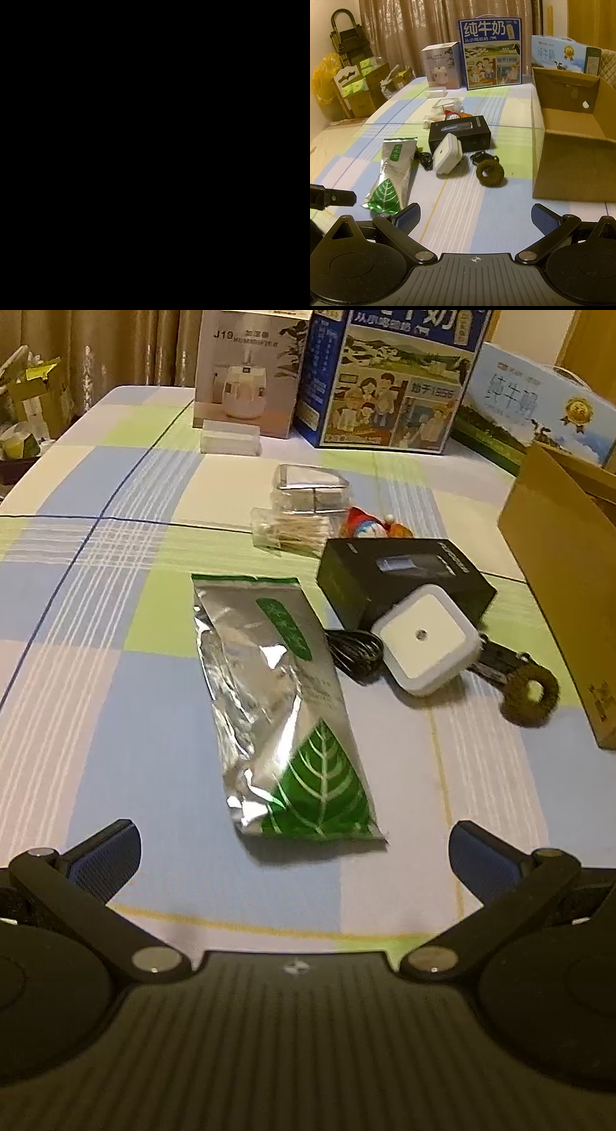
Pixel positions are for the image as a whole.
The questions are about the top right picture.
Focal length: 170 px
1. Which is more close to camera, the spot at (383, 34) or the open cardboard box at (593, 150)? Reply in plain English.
From the camera's viewpoint, the closer of the spot at (383, 34) and the open cardboard box at (593, 150) is the open cardboard box at (593, 150).
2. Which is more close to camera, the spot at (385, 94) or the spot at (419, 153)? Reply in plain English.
From the camera's viewpoint, the closer of the spot at (385, 94) and the spot at (419, 153) is the spot at (419, 153).
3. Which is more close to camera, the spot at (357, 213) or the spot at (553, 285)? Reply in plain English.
From the camera's viewpoint, the closer of the spot at (357, 213) and the spot at (553, 285) is the spot at (553, 285).
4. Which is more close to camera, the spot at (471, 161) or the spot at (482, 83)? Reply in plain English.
From the camera's viewpoint, the closer of the spot at (471, 161) and the spot at (482, 83) is the spot at (471, 161).
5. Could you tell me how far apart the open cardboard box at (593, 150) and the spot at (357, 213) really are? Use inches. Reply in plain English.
Going straight from the open cardboard box at (593, 150) to the spot at (357, 213) covers 15.7 inches.
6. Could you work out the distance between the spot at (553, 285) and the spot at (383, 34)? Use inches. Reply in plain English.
The straight-line distance between the spot at (553, 285) and the spot at (383, 34) is 85.1 inches.
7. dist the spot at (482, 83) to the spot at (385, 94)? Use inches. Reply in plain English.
The actual distance between the spot at (482, 83) and the spot at (385, 94) is close to 35.6 inches.
